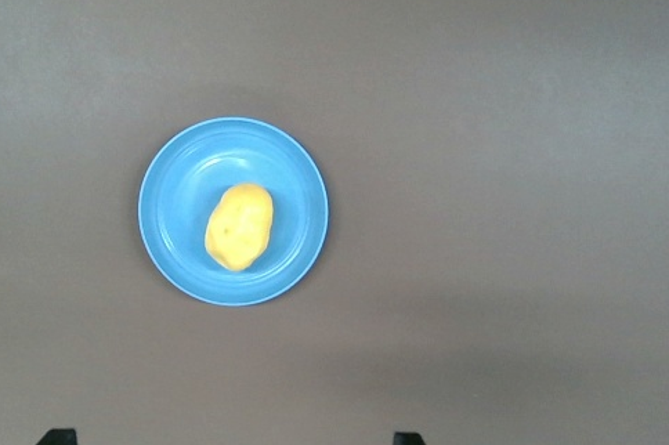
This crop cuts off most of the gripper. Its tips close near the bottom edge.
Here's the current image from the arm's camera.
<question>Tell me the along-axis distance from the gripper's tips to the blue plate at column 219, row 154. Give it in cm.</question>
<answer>42.0 centimeters</answer>
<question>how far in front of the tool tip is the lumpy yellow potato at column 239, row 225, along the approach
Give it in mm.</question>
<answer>380 millimeters</answer>
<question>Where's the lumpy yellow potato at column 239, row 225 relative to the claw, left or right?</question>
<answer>left</answer>
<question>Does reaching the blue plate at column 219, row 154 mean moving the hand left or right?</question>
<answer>left</answer>
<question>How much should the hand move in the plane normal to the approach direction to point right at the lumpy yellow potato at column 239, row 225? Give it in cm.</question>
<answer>2.2 centimeters to the left, then 4.0 centimeters up</answer>
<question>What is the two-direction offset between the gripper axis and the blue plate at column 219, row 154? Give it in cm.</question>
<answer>4.5 centimeters to the left, then 11.3 centimeters up</answer>
